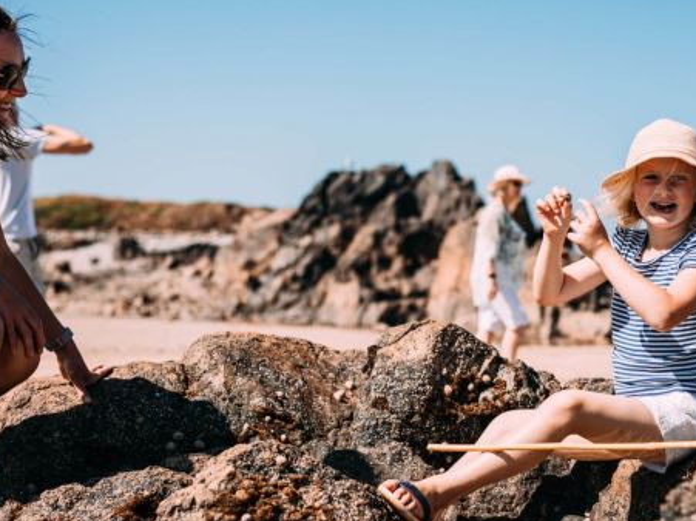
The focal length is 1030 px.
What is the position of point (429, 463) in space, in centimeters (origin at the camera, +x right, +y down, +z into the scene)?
(36, 88, 448)

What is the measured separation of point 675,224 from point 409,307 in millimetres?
14713

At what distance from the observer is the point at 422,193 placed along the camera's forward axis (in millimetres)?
21448

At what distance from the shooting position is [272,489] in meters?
3.43

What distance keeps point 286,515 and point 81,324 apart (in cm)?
1523

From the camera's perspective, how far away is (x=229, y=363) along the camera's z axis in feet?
15.2

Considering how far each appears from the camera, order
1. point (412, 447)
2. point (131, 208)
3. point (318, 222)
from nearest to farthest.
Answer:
point (412, 447) → point (318, 222) → point (131, 208)

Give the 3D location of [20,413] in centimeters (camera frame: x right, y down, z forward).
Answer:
(-137, 64, 437)

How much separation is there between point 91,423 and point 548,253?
2.01 m

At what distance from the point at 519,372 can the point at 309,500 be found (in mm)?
1523

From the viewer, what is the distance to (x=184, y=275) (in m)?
24.8

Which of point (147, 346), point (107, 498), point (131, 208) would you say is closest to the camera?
point (107, 498)

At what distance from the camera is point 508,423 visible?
150 inches

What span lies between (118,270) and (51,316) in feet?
78.9

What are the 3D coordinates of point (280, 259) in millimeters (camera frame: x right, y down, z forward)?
(-1410, -15, 21533)

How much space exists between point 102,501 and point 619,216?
241 cm

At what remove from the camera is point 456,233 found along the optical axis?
18.8m

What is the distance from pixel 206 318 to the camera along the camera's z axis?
68.3 ft

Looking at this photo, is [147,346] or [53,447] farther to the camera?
[147,346]

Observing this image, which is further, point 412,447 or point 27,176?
point 27,176

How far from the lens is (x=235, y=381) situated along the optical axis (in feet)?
15.0

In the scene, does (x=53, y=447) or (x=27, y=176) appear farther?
(x=27, y=176)

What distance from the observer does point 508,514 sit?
4410 mm
